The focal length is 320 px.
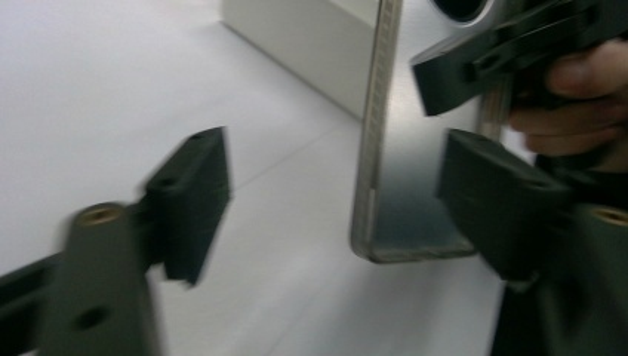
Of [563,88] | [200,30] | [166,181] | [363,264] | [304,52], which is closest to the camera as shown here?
[166,181]

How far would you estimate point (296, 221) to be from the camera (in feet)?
0.766

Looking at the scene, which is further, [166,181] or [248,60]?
[248,60]

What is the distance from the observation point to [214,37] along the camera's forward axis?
380mm

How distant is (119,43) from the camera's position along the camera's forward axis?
1.023 ft

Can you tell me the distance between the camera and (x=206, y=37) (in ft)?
1.230

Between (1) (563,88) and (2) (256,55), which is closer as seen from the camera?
(1) (563,88)

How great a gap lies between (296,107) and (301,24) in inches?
3.40

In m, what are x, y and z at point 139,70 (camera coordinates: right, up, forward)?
(-0.161, 0.099, 0.294)

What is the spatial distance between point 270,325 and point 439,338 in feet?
0.364

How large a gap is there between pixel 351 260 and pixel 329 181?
74mm

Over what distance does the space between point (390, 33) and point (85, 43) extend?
28.9 centimetres

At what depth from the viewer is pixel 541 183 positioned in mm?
77

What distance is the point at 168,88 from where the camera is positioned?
0.951 ft

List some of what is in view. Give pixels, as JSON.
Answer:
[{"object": "plate", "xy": [413, 184]}]

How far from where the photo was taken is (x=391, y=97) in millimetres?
158

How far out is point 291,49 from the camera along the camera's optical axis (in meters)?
0.357

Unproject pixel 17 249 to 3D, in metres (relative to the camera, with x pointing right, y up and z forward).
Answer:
(-0.153, -0.037, 0.164)
